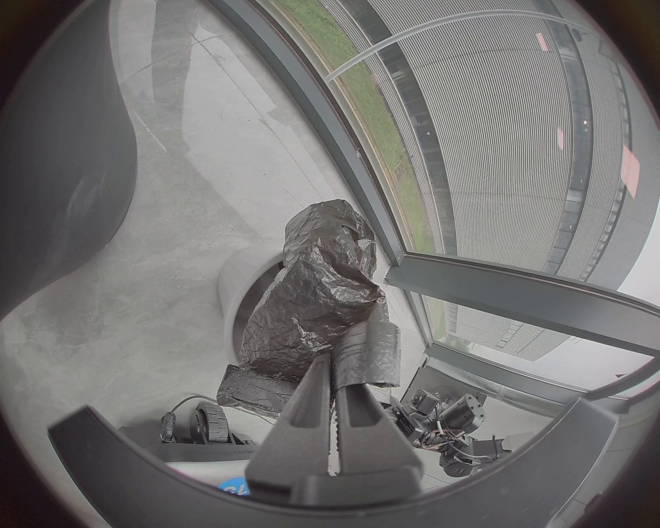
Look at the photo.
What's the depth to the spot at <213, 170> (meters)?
0.306 meters

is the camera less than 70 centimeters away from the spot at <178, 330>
Yes

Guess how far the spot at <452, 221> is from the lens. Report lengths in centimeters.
52.9 centimeters

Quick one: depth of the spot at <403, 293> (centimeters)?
97.4 centimeters

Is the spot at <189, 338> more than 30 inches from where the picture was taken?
No

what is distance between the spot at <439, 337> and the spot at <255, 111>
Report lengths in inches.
80.9 inches

